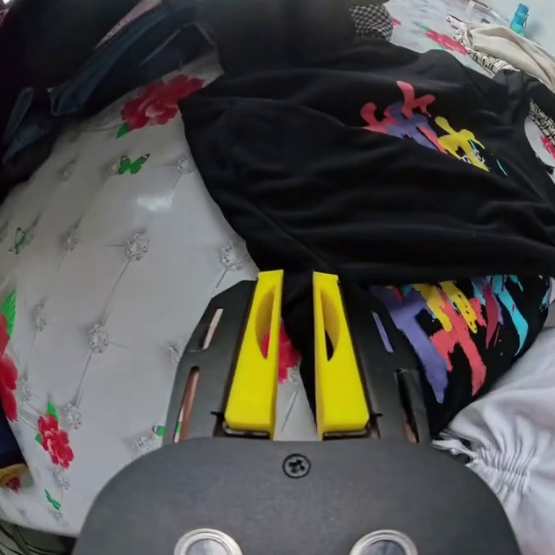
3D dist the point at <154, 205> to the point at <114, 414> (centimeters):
29.5
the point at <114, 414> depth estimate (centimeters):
26.2
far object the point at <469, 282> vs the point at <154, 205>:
point at <154, 205>
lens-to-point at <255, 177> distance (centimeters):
29.1
